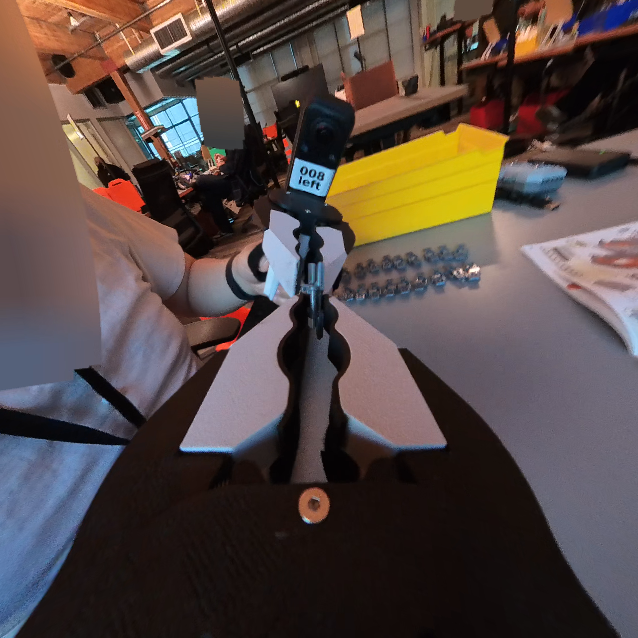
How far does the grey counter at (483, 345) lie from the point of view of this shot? 0.250 metres
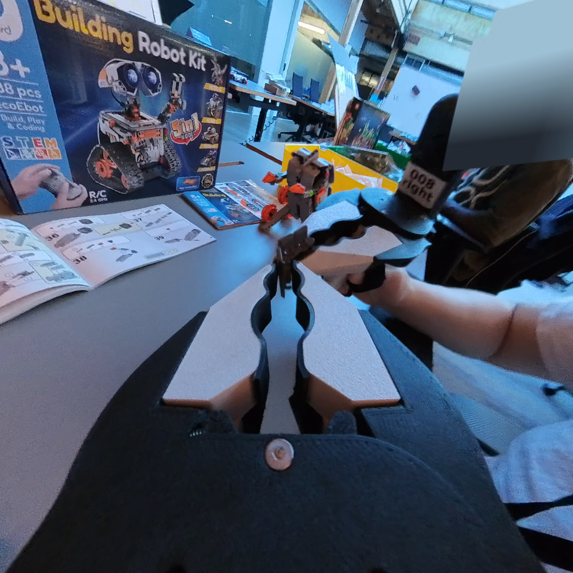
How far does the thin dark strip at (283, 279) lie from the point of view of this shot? 0.150 metres
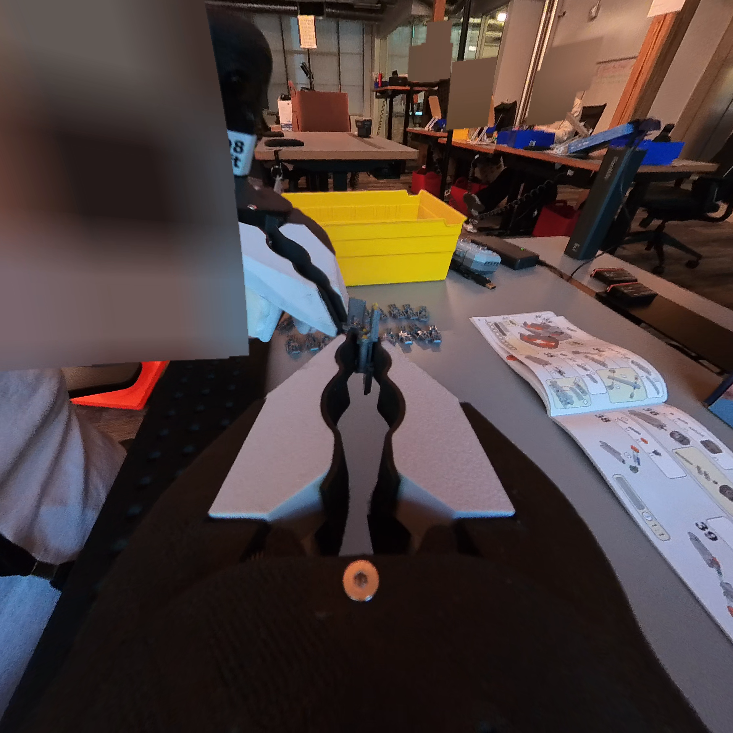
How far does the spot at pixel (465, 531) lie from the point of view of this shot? 0.061 metres
